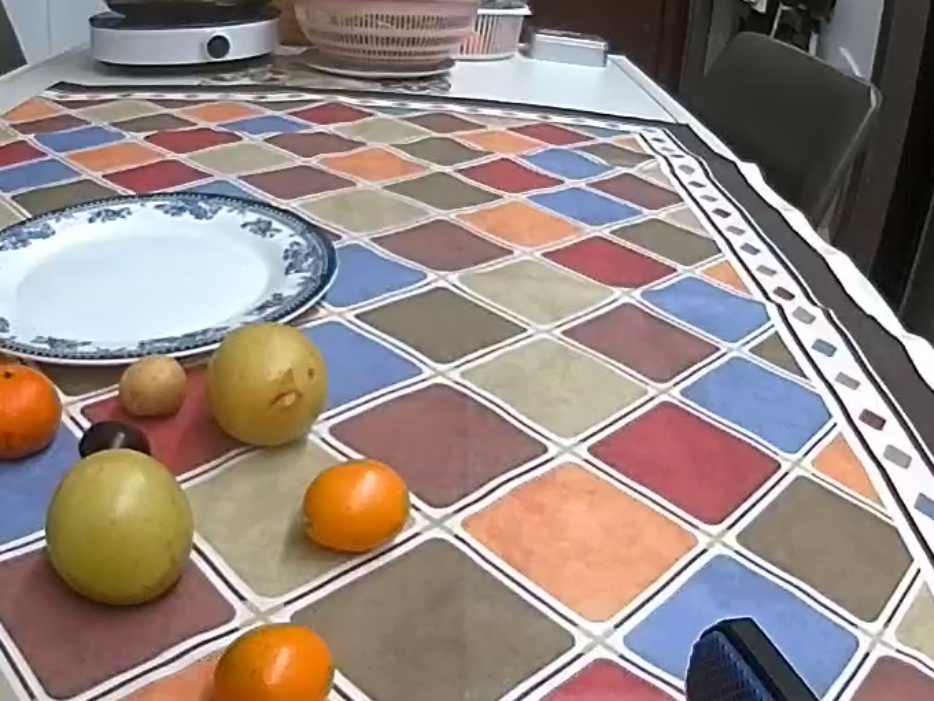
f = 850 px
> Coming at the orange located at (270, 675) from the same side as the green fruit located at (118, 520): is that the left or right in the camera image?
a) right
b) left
b) left
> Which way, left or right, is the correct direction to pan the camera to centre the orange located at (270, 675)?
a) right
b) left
b) left
